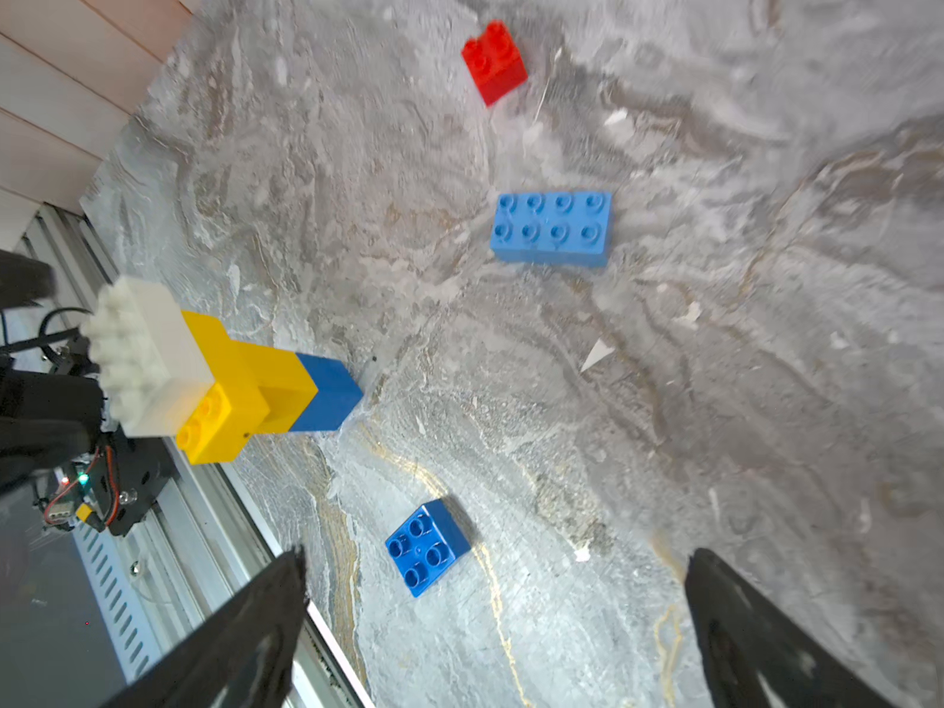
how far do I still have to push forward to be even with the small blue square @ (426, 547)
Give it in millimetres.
That'd be 83 millimetres.
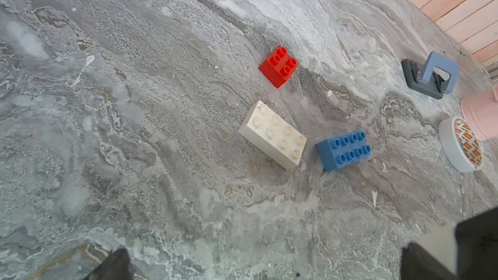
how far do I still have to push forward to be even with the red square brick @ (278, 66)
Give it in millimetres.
That'd be 223 millimetres.
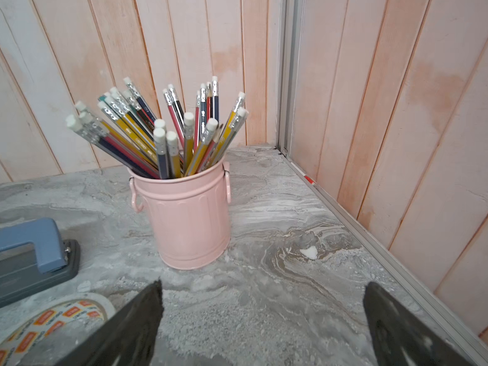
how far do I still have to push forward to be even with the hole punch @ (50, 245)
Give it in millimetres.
That'd be 104 millimetres.
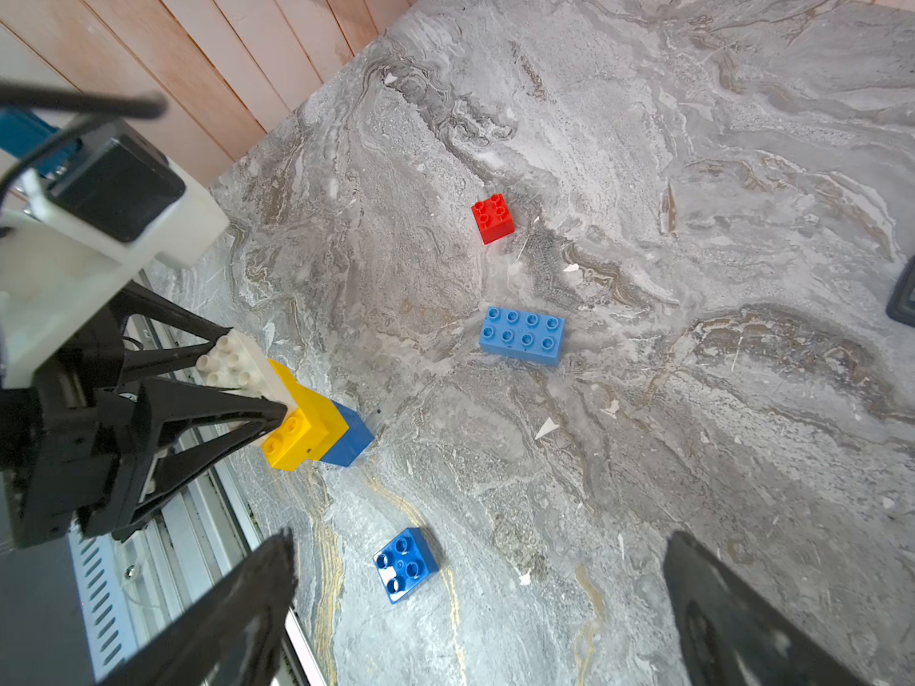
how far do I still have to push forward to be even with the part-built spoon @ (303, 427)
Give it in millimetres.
That'd be 124 millimetres.
